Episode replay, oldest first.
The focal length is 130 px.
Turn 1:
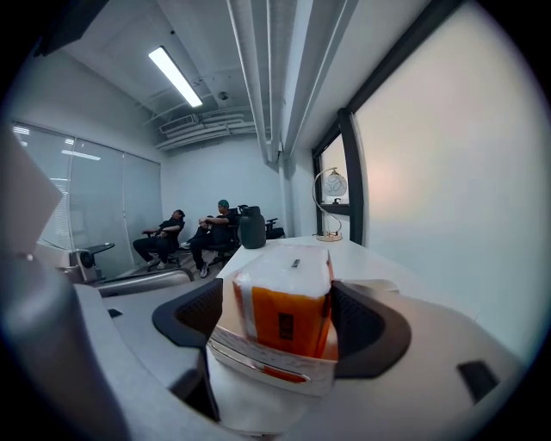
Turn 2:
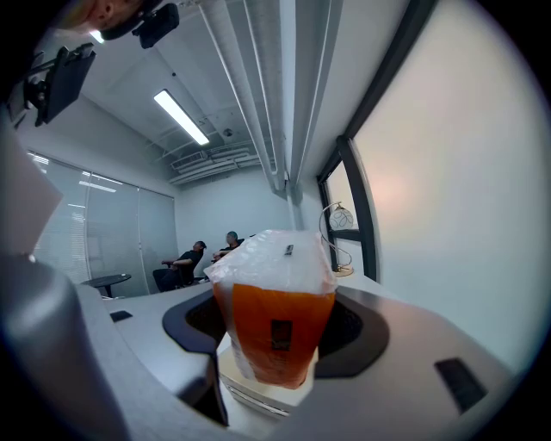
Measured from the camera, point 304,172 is 5.6 ft away.
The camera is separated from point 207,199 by 10.2 ft.
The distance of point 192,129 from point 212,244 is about 8.1 ft.
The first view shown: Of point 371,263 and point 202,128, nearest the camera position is point 371,263.
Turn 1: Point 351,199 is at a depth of 3.2 ft.
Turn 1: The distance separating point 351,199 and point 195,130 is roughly 10.6 ft.
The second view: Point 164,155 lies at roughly 7.2 ft from the camera.
